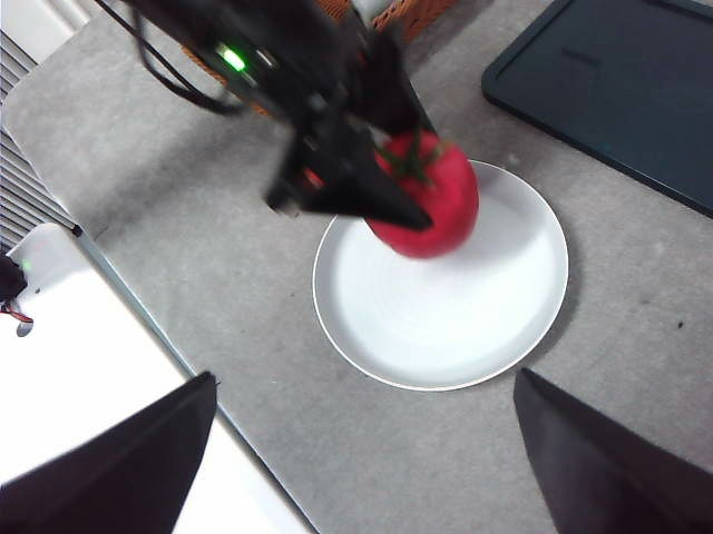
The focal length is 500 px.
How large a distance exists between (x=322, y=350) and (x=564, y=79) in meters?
0.297

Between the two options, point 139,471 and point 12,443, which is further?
point 12,443

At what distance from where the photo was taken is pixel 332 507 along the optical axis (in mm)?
333

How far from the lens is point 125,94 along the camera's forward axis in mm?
597

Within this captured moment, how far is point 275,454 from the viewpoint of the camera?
1.180ft

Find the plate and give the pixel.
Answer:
(468, 312)

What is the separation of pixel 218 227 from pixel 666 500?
1.444 feet

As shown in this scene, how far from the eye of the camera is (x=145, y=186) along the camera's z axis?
519 millimetres

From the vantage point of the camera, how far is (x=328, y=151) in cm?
25.9

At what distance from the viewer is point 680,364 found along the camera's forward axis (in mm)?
310

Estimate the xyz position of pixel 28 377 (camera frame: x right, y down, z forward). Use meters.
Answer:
(-0.307, 0.102, 0.459)

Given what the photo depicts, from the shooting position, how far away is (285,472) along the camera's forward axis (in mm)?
352

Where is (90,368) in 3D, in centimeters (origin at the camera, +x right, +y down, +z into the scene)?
(-24.0, 9.1, 44.2)

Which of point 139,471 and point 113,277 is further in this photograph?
point 113,277

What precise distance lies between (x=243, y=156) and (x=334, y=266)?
0.570 feet

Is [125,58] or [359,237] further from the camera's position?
[125,58]

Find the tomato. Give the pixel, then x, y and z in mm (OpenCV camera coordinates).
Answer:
(437,199), at (43, -40, 302)

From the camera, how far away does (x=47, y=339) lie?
0.471m

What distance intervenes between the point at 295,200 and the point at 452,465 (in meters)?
0.196
